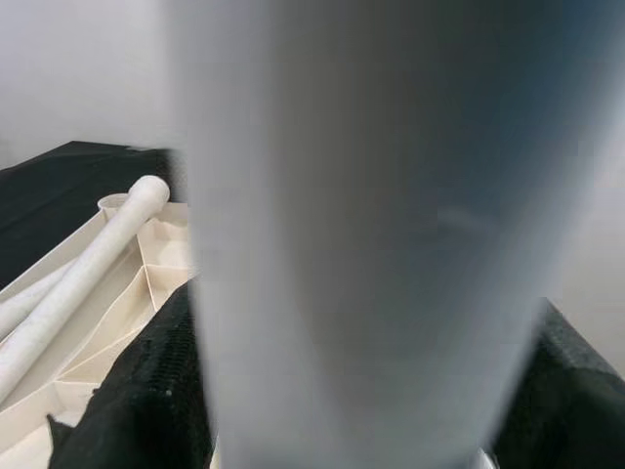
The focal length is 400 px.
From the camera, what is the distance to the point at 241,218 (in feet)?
0.22

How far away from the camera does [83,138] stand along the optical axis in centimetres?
79.5

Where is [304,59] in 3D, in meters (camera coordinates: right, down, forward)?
(-0.002, -0.031, 0.069)

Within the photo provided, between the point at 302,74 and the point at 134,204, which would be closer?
the point at 302,74

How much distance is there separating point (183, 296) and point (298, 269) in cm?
3.1

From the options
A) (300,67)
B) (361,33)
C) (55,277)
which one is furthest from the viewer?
(55,277)

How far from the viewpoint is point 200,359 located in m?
0.07

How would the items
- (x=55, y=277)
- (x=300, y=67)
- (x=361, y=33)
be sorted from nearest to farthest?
(x=361, y=33), (x=300, y=67), (x=55, y=277)

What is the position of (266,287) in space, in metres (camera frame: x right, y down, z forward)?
(-0.008, 0.009, 0.065)

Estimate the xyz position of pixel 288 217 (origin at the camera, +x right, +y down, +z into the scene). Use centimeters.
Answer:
(-0.4, -0.3, 6.1)

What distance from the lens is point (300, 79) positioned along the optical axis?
0.06 metres

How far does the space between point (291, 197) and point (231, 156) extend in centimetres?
2.0

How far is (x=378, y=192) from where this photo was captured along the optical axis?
0.06m

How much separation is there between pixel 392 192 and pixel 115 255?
0.39 meters

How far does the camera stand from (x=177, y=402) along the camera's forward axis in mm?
62

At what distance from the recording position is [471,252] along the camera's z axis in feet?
0.20

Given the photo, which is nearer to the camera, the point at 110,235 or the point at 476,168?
the point at 476,168

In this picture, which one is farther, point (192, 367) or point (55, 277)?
point (55, 277)

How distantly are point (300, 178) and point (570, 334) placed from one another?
55mm

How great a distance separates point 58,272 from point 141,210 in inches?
3.89

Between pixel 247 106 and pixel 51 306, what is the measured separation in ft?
1.10

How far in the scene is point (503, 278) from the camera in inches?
2.62

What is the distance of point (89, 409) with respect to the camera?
0.06 m
